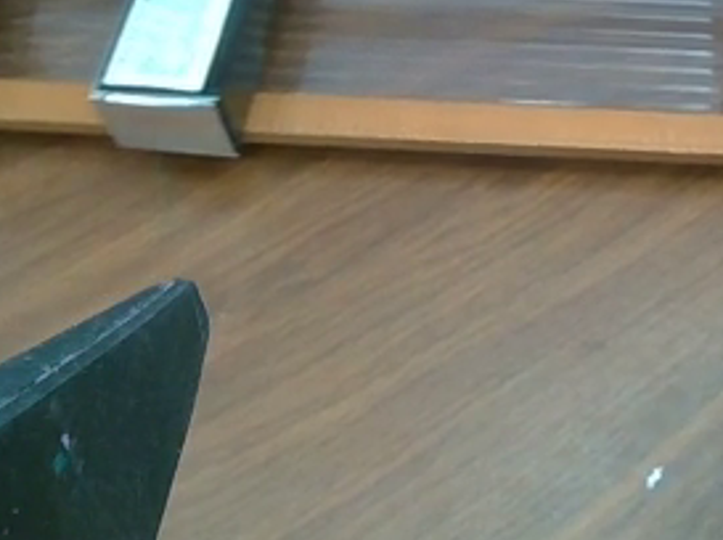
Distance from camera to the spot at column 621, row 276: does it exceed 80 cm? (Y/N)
N
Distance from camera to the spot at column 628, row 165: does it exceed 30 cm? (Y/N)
Y
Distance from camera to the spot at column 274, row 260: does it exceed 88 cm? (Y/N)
N
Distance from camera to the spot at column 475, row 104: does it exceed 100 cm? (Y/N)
N
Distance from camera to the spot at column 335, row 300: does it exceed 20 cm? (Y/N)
Y
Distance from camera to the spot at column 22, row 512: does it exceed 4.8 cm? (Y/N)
Y
